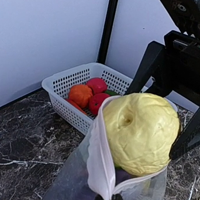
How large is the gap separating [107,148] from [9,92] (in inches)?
24.09

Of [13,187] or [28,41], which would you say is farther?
[28,41]

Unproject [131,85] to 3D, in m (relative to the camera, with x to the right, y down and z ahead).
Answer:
(0.030, -0.014, 0.189)

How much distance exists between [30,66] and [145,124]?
0.601 meters

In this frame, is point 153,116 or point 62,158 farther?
point 62,158

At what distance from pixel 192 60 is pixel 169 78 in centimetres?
4.8

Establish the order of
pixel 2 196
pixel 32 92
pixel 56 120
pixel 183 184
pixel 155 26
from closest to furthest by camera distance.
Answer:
1. pixel 2 196
2. pixel 183 184
3. pixel 56 120
4. pixel 32 92
5. pixel 155 26

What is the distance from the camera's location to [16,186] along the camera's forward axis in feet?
1.290

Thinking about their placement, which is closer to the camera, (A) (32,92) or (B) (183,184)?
(B) (183,184)

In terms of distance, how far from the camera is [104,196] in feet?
0.278

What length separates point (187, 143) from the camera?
14.6 centimetres

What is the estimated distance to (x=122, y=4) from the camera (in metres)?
0.839

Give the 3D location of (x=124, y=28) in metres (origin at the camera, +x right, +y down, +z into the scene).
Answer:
(0.114, -0.327, 0.882)

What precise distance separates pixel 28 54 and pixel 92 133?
584mm

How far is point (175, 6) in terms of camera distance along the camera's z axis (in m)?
0.120

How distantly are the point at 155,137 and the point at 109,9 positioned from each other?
33.58 inches

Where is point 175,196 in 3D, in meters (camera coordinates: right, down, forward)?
(0.185, 0.241, 0.435)

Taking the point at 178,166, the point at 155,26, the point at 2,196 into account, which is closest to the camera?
the point at 2,196

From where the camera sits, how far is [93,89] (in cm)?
66.2

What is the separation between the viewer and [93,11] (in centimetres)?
79.5

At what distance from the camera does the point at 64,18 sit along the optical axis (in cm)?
68.3

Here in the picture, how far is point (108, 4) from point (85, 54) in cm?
25.7

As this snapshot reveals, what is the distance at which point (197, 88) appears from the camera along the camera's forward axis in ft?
0.629
